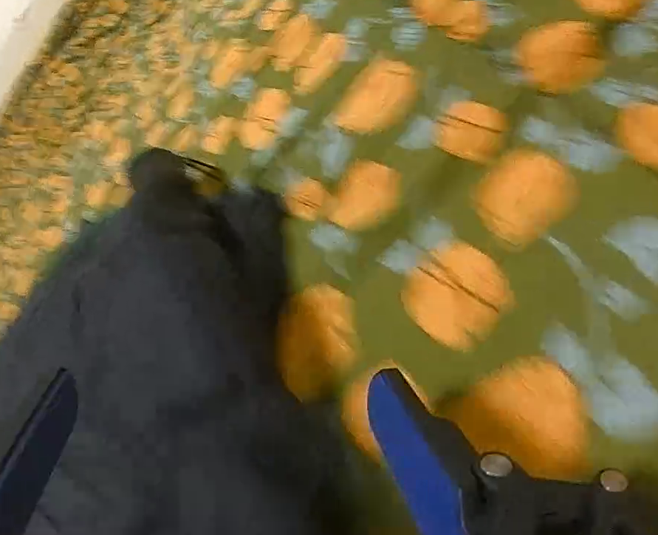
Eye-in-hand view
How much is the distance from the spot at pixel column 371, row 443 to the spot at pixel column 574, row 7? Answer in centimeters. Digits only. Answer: 19.4
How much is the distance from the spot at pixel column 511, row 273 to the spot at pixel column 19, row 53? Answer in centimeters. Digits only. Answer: 175.1
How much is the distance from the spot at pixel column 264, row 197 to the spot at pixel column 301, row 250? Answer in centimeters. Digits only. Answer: 5.3
